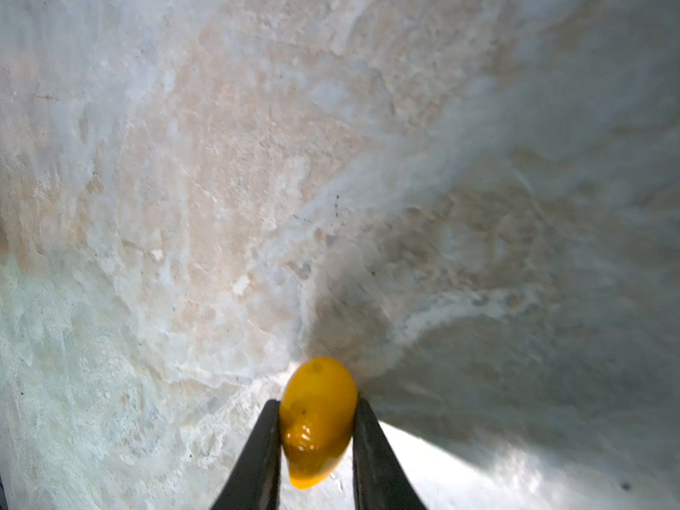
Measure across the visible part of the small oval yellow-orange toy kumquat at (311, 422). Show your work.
True size ≈ 2.1 cm
Edge pixels: (279, 418), (352, 429)
Size in the image = √((352 - 279)² + (429 - 418)²) = 74 px
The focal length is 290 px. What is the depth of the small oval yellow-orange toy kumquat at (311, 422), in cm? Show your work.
Depth = focal length × true size / size in the image = 290 × 2.1 / 74 = 8.2 cm
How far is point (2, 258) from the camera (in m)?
0.246
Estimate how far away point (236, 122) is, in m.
0.105
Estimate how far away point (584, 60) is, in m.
0.060
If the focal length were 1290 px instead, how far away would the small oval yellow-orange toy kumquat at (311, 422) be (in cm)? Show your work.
Depth = focal length × true size / size in the image = 1290 × 2.1 / 74 = 36.6 cm
